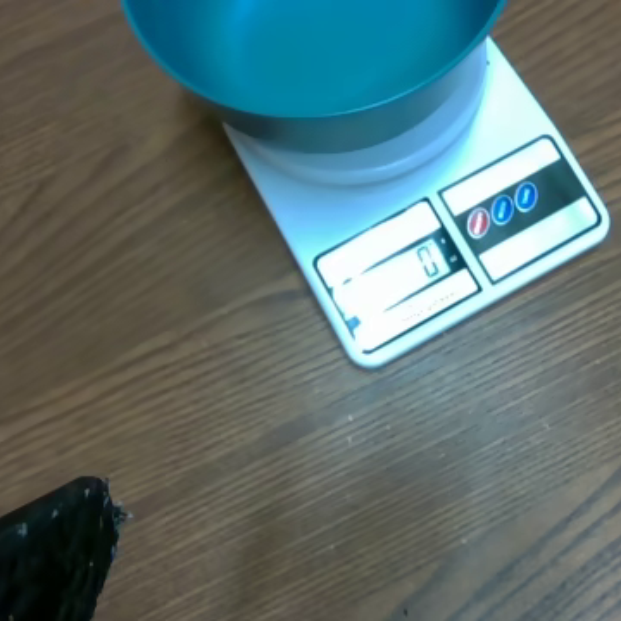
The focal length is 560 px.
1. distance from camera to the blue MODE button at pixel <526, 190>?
Along the camera's viewing axis, the blue MODE button at pixel <526, 190> is 0.287 metres out.
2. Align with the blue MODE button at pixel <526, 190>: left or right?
To bring the tool in line with the blue MODE button at pixel <526, 190>, nudge it right.
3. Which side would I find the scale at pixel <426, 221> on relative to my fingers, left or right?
Compared with the jaws, the scale is off to the right.
